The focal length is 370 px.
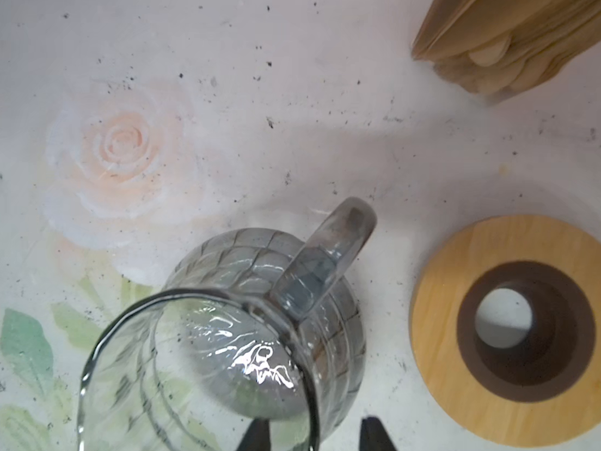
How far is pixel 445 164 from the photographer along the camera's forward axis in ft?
0.642

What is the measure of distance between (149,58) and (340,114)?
11.7cm

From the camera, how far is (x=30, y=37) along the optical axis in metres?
0.229

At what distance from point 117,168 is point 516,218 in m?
0.217

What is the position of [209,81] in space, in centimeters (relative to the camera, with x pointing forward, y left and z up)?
(21.4, 5.2, 7.7)

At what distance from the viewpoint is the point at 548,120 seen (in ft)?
0.619

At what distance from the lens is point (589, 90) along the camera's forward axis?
18.6cm

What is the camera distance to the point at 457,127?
0.639 ft

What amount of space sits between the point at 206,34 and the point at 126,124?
0.223 ft

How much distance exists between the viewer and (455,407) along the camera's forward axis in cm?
17.1

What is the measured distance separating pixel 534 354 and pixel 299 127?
0.165 metres

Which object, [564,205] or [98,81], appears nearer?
[564,205]

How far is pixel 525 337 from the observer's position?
18.9 centimetres

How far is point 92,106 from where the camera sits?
22.3 centimetres

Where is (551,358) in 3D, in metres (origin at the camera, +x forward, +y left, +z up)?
(0.171, -0.121, -0.060)

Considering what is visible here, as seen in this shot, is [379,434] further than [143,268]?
No

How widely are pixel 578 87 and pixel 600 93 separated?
0.037 ft

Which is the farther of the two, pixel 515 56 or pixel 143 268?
pixel 143 268

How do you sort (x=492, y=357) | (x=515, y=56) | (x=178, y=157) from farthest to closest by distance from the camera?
(x=178, y=157)
(x=492, y=357)
(x=515, y=56)

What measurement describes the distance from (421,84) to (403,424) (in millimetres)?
174

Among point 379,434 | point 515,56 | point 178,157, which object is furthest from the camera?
point 178,157

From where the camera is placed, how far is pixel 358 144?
20.2 cm

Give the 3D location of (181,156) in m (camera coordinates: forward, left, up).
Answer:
(0.215, 0.069, 0.037)
